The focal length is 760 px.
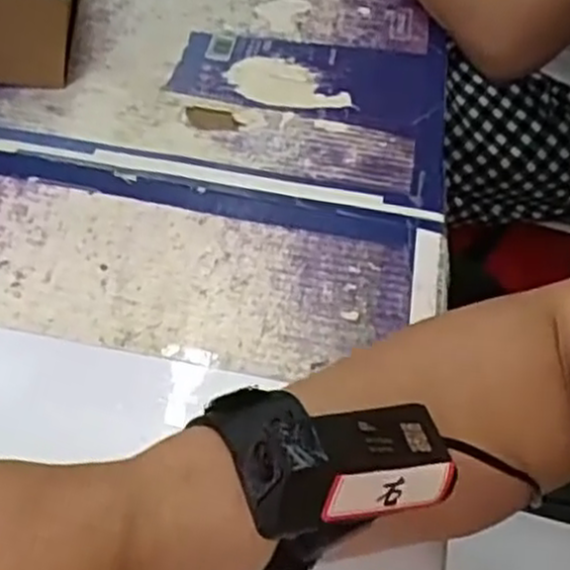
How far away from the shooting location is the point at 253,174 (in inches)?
18.58

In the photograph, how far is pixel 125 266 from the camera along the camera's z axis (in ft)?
1.353

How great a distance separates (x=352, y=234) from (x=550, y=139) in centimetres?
40.3

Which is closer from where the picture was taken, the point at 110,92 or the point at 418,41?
the point at 110,92

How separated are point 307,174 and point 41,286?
0.583 feet

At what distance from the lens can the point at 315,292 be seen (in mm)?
414

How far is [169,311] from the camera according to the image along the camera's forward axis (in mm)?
396

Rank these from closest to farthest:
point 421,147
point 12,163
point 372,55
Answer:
point 12,163 < point 421,147 < point 372,55

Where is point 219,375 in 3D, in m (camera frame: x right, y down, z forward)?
(-0.033, 0.044, 0.372)

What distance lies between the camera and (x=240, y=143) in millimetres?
488

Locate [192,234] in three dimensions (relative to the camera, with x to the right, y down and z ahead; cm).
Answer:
(-5.3, -2.9, 43.4)

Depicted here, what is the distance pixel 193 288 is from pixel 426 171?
17.3 centimetres

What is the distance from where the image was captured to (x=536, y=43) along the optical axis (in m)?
0.592

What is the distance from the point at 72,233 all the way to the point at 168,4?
26.3 centimetres

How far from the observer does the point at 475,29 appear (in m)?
0.589

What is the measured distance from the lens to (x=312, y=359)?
0.386 meters

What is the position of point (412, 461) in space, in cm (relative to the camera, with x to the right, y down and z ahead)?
(3.8, 5.4, 23.8)

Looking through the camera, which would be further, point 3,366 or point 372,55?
point 372,55

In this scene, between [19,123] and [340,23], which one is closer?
[19,123]

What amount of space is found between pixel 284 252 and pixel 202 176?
7.8cm

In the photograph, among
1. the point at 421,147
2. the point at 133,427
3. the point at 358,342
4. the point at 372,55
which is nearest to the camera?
the point at 133,427

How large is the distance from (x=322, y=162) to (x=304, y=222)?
5.6cm

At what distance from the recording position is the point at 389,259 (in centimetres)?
43.4
